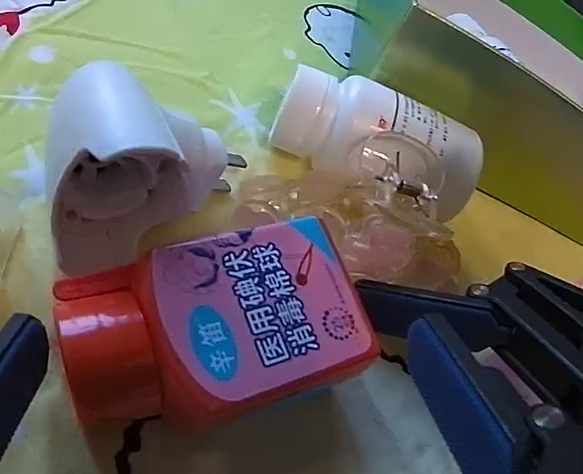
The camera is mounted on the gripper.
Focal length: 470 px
the open green box located at column 523, row 88 → the orange bottle located at column 225, row 325 length	0.160 m
estimated depth of the open green box located at column 523, row 88	0.180 m
depth of pixel column 506, row 430	0.074 m
the orange bottle located at column 225, row 325-pixel column 3, row 17 closer to camera	the orange bottle located at column 225, row 325
farther from viewpoint pixel column 132, row 42 vs pixel column 385, row 406	pixel column 132, row 42
3D distance between pixel column 214, row 256 and pixel column 542, row 119	0.165 m
point-to-point distance pixel column 506, row 430–pixel column 132, row 42	0.207 m
